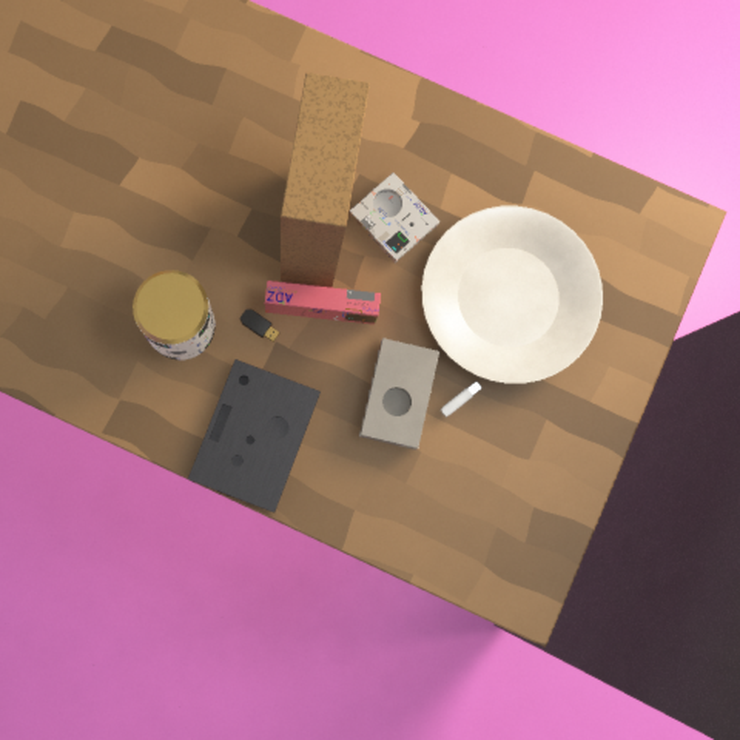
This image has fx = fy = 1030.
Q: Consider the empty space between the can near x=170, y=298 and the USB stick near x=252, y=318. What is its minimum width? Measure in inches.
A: 1
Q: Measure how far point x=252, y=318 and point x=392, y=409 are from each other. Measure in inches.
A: 7
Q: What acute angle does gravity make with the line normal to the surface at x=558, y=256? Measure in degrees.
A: 26
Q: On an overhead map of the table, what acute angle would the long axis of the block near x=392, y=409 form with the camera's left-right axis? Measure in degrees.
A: 77
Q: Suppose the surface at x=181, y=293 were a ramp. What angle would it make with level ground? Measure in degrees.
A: 0
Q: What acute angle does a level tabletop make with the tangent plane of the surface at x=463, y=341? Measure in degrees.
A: 26
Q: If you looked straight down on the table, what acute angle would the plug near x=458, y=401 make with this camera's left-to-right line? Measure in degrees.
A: 39
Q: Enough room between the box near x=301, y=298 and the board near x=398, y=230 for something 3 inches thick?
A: No
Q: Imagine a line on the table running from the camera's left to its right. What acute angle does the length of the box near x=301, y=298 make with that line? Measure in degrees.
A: 6
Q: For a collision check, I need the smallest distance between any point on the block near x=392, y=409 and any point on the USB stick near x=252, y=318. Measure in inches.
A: 4
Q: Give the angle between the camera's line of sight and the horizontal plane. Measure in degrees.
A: 81
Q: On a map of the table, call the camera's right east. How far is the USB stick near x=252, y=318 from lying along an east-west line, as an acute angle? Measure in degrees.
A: 34
